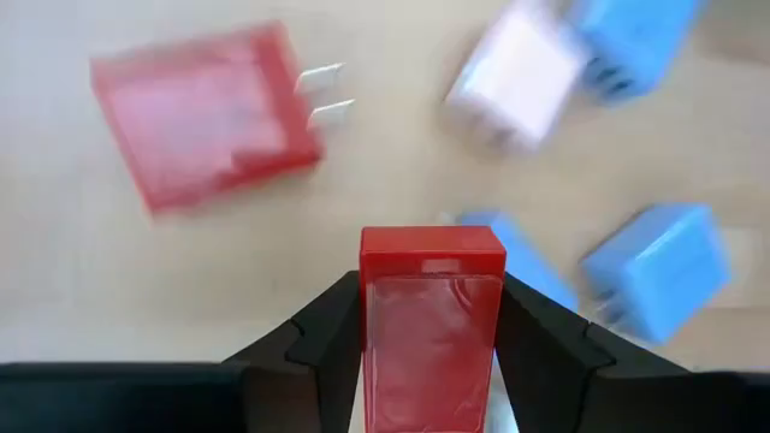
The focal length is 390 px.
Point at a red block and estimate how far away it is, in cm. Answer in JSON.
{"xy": [431, 266], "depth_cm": 8.2}
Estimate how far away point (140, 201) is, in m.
0.141
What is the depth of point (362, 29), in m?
0.160
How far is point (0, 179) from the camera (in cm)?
12.9
